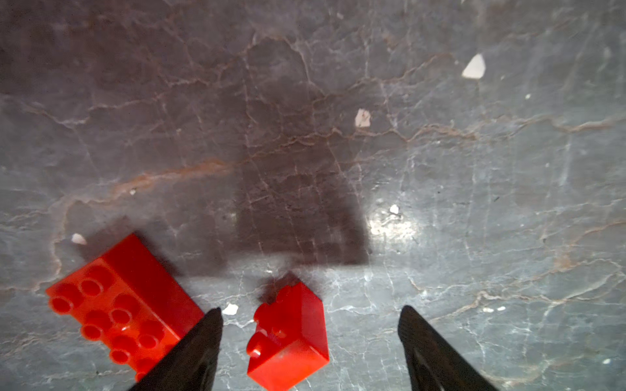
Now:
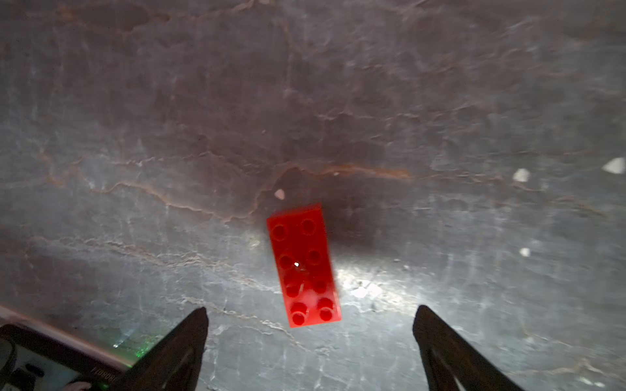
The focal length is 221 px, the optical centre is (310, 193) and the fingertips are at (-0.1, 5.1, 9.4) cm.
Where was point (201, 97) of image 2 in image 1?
out of view
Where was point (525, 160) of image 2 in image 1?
[362, 97]
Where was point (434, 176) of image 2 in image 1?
[255, 155]
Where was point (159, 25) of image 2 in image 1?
out of view
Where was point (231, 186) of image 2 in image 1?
[11, 250]
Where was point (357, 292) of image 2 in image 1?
[228, 309]
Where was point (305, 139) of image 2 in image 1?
[66, 161]
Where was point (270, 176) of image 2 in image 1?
[53, 223]
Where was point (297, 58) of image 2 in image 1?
out of view
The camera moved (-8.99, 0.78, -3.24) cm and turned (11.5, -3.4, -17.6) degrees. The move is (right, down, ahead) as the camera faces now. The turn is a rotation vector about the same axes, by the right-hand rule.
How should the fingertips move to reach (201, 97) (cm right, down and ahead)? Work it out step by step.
Match in image 1: out of view, so can't triangulate
Estimated depth ≈ 13.9 cm
Right of the camera ≈ -6.9 cm
Down from the camera ≈ -5.7 cm
From the fingertips = (right, down, depth) - fingertips = (-6.9, -5.7, 13.9) - (-0.1, 5.1, 9.4) = (-6.8, -10.8, 4.5) cm
Between the fingers? no
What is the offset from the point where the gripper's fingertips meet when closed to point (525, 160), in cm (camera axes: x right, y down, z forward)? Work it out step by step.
Match in image 1: (362, 97)
Lens distortion: small
With the camera's turn undone = (362, 97) rotated by (-11.5, 3.4, 17.6) degrees = (392, 165)
Shift in x = 392 - 525 = -133 px
Pixels from centre = 392 - 310 = 82 px
Depth = (focal length · move right - pixels from centre · move ahead) / shift = (221 · (-8.99) - 82 · (-3.24)) / (-133) = (-1986.79 - (-265.68)) / (-133) = -1721.11 / (-133) = 12.9 cm
Right of the camera = (x - centre x) · depth / focal length = (525 - 310) · 12.9 / 221 = 12.5 cm
Down from the camera = (y - centre y) · depth / focal length = (160 - 193) · 12.9 / 221 = -1.9 cm
From the fingertips = (right, down, depth) - fingertips = (12.5, -1.9, 12.9) - (-0.1, 5.1, 9.4) = (12.6, -7.0, 3.5) cm
Between the fingers? no
